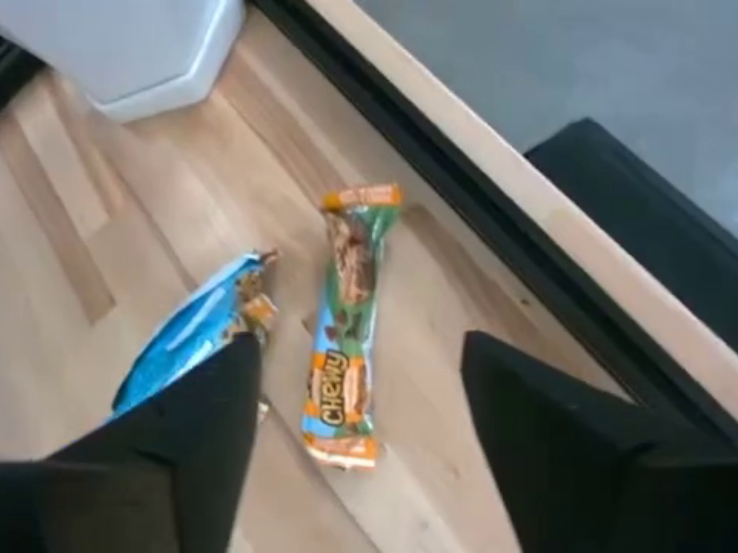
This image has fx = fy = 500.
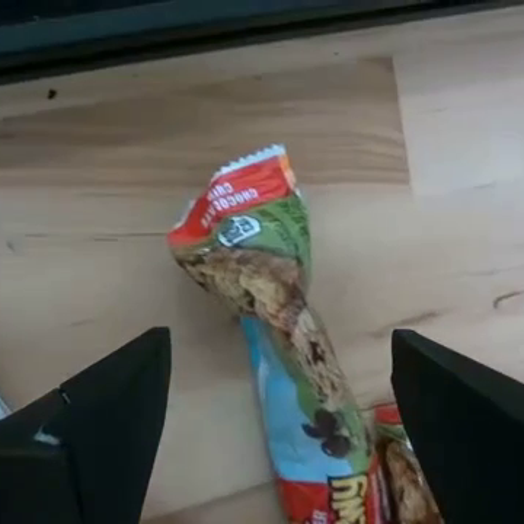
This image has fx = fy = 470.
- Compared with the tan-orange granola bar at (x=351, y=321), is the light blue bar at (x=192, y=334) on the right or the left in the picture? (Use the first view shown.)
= left
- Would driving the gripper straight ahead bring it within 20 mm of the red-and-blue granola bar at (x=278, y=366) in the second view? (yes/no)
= yes
